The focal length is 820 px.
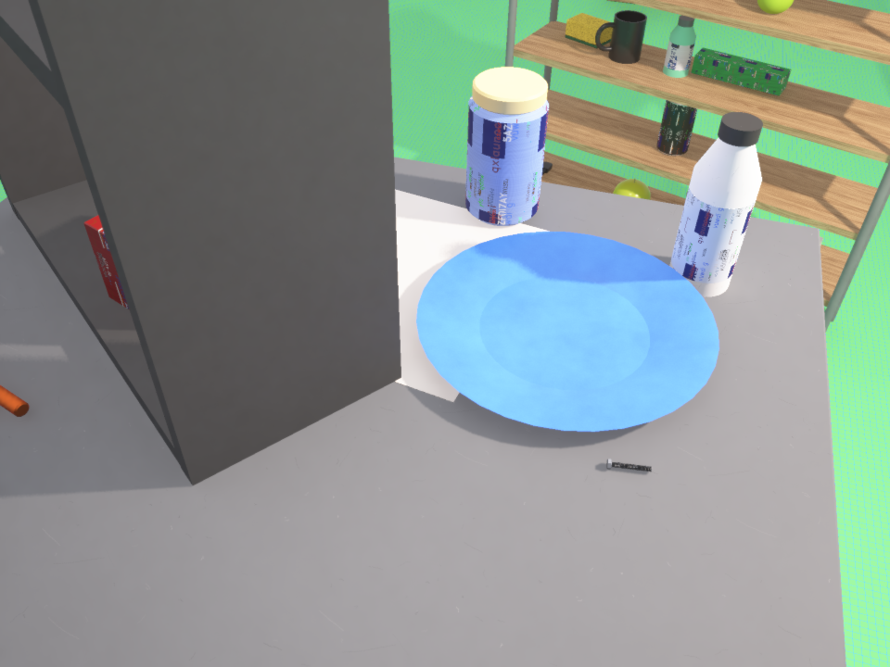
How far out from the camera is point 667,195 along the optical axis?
1.921 m

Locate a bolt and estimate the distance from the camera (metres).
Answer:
[627,466], 0.550 metres

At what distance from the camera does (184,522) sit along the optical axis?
0.518 m

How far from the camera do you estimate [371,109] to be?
45.9 cm

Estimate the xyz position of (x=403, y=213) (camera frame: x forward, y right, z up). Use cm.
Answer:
(77.8, -3.9, 11.4)

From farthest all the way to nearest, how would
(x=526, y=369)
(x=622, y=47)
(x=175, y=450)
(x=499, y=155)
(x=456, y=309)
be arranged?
(x=622, y=47)
(x=499, y=155)
(x=456, y=309)
(x=526, y=369)
(x=175, y=450)

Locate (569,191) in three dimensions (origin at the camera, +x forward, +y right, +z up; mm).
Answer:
(811, 124, 141)

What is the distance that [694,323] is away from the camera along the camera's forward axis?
645 mm

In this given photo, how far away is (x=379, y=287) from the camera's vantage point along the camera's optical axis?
0.545 meters

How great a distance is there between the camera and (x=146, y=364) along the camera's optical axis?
1.960 feet

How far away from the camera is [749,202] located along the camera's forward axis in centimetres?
63.3

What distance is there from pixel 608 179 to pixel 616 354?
142.1 centimetres

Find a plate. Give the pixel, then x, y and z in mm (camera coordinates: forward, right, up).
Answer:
(567,331), at (651, 98, 2)

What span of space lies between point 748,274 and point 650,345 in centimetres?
14.3

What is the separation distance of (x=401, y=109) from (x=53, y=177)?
76.56 inches

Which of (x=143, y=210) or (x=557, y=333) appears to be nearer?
(x=143, y=210)

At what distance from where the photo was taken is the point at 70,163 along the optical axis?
764mm

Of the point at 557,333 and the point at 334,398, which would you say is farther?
the point at 557,333

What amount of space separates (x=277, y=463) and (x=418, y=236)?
279 millimetres
